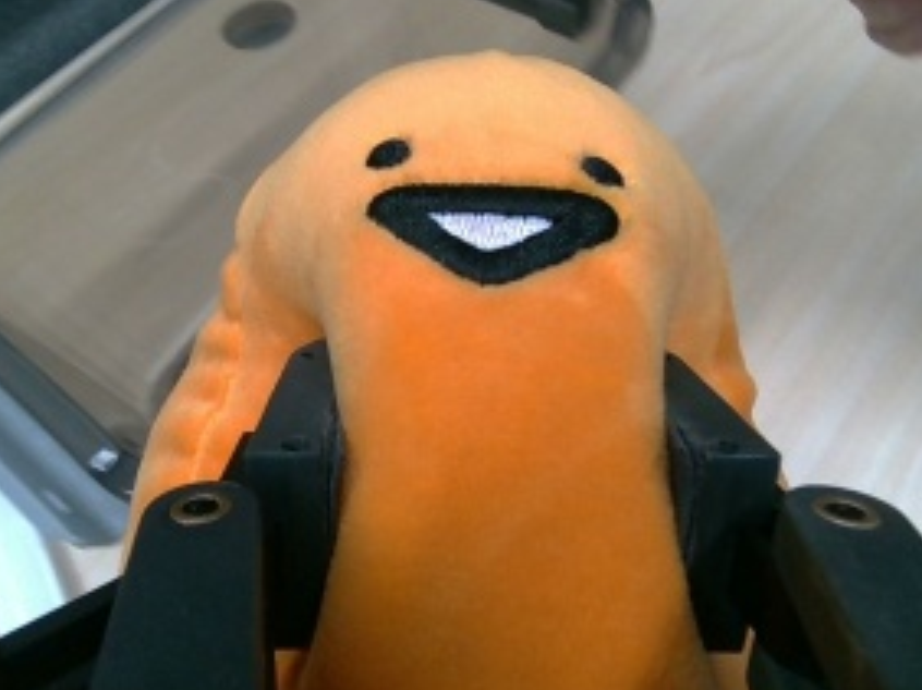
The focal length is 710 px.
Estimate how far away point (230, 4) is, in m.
0.29
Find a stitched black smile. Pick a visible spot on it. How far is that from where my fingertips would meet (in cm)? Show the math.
Where the fingertips would meet: at (479, 407), depth ≈ 11.4 cm
Stitched black smile: at (498, 233), depth ≈ 9.2 cm
Ahead = object depth - fingertip depth = 9.2 - 11.4 = -2.2 cm
Right of the fingertips ≈ 0.1 cm
Down from the fingertips ≈ -2.4 cm
Distance = √(ahead² + right² + down²) = √((-2.2)² + 0.1² + (-2.4)²) = 3.3 cm
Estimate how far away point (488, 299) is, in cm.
8.8
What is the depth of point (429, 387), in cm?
8.2
